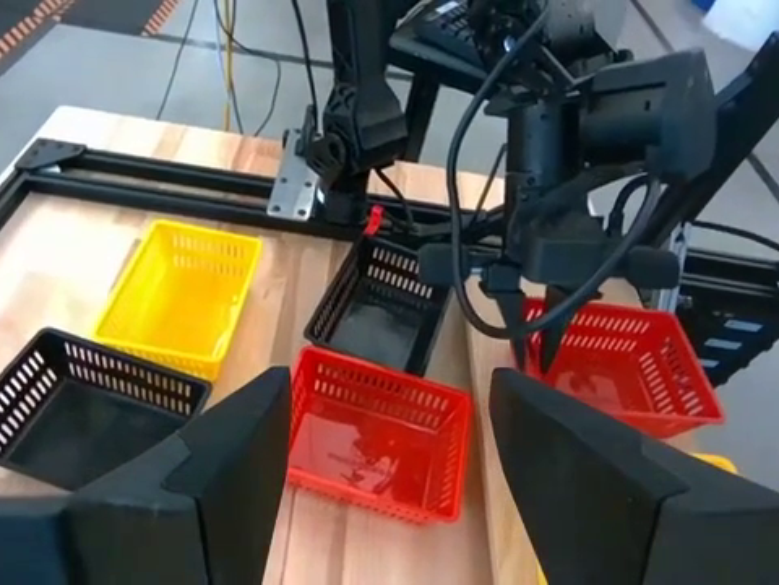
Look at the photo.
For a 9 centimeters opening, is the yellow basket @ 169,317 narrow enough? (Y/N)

N

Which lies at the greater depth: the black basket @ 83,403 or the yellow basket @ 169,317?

The yellow basket

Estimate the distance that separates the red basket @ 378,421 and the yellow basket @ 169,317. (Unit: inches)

~9.1 inches

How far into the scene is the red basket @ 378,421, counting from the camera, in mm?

~481 millimeters

